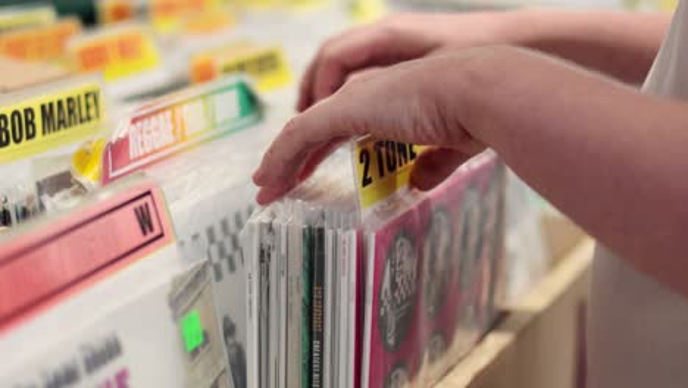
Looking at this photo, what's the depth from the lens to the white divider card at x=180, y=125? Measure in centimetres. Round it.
The camera is 92 cm from the white divider card at x=180, y=125.
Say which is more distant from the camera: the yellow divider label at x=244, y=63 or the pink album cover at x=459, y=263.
I'd go with the yellow divider label.
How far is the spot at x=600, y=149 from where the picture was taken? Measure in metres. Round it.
Maybe 0.71 m.
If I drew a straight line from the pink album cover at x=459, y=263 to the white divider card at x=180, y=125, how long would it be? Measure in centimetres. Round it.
About 21 cm, straight-line.
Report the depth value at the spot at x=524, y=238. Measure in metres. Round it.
Somewhere near 1.18 m.
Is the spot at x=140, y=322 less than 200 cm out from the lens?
Yes
